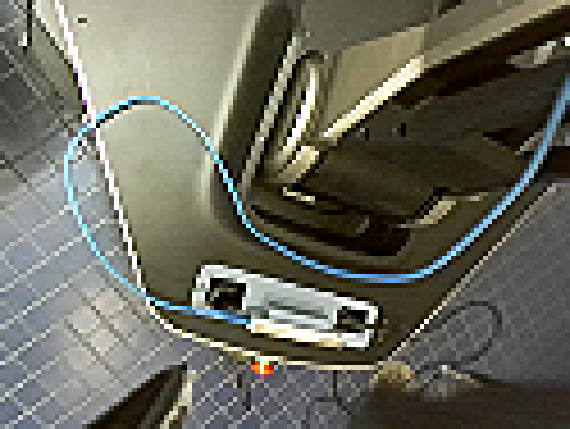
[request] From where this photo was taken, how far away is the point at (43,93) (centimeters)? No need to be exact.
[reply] 61 centimeters
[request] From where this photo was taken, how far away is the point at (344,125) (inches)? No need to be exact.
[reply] 12 inches
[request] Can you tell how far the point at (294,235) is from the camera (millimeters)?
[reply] 417 millimeters
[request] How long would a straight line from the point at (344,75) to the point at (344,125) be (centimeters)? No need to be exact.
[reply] 4 centimeters
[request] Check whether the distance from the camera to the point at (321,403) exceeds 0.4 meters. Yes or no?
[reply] Yes
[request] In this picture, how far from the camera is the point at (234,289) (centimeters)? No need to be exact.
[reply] 42 centimeters
